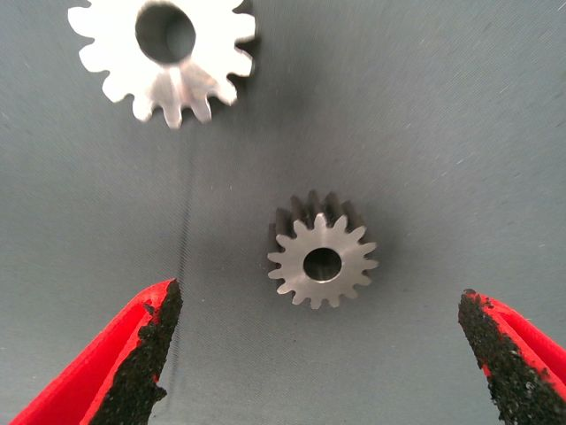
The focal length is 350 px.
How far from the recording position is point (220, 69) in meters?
0.10

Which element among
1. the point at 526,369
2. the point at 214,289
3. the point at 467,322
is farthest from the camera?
the point at 214,289

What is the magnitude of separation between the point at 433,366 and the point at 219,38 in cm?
20.0

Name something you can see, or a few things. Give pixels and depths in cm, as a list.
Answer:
- loose larger gear (175, 78): 9.9 cm
- smaller gear (297, 272): 13.5 cm

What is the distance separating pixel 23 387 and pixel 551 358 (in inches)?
9.68

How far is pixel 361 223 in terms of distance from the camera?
0.13 metres

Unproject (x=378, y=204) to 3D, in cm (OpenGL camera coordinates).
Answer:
(4.0, 0.5, -15.3)

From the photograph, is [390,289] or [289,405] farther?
[289,405]

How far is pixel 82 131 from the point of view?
0.438ft

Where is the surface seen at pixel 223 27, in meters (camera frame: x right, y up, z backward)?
(-0.018, 0.052, -0.095)

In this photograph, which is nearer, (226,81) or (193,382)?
(226,81)

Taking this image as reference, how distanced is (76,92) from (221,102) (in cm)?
5.4

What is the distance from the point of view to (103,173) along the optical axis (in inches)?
5.54

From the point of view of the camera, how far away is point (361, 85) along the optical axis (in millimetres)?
131

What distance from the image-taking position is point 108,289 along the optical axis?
166 millimetres

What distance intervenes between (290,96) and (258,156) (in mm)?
27

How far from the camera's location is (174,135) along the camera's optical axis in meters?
0.14

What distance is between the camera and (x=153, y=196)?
0.15m
